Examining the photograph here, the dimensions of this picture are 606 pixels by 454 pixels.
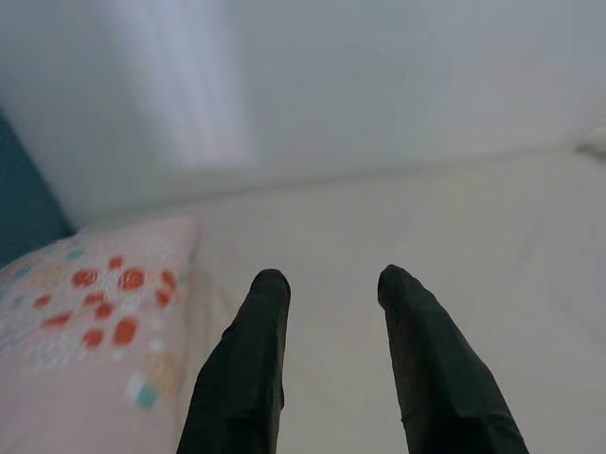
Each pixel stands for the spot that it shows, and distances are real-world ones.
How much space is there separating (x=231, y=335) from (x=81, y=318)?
48.2 centimetres

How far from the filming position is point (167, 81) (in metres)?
0.81

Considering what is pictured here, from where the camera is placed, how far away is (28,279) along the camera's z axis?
538mm

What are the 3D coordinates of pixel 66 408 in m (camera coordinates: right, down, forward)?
(-0.232, 0.178, 0.371)

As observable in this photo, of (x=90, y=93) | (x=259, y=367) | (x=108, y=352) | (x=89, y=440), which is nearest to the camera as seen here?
(x=259, y=367)

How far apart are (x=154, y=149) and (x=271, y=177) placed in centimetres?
27.4

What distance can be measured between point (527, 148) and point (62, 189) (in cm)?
113.1

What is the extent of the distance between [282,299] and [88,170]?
947 mm

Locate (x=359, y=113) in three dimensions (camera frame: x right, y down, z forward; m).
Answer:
(0.122, -0.252, 0.869)

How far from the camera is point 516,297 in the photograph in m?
0.58

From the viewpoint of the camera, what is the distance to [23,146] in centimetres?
83.3

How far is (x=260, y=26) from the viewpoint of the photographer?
77.1 centimetres

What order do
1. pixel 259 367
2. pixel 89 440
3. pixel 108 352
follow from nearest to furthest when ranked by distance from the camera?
pixel 259 367 < pixel 89 440 < pixel 108 352

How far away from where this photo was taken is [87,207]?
93.0 cm

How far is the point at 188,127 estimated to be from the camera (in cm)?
86.2

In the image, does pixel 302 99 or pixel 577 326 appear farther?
pixel 302 99

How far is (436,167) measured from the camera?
0.92m

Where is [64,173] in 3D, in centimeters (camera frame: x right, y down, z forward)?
(-55.7, -11.9, 88.4)

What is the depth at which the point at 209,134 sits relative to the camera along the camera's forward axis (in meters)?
0.87

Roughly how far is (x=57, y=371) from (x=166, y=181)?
579 mm

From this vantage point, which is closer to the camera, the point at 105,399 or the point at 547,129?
the point at 105,399

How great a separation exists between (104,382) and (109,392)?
0.01m

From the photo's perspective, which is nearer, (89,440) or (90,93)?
(89,440)
